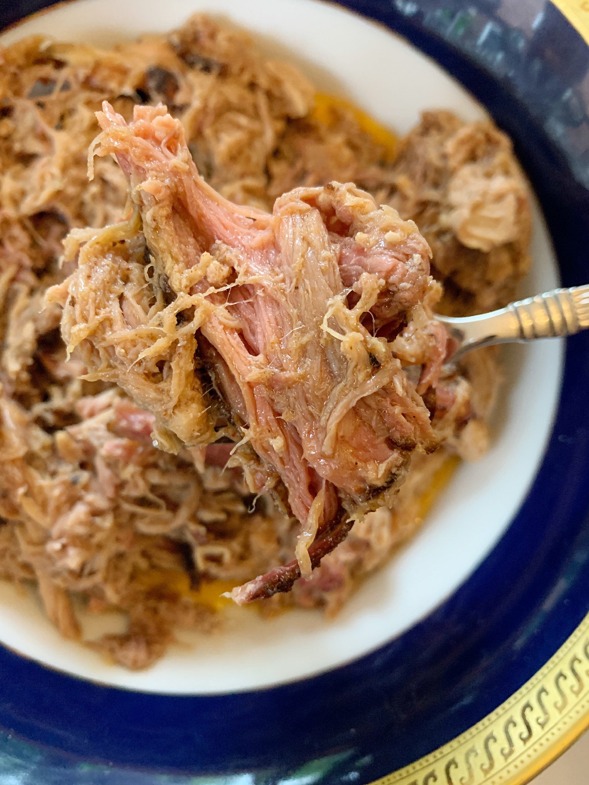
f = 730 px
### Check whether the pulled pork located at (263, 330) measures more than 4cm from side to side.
yes

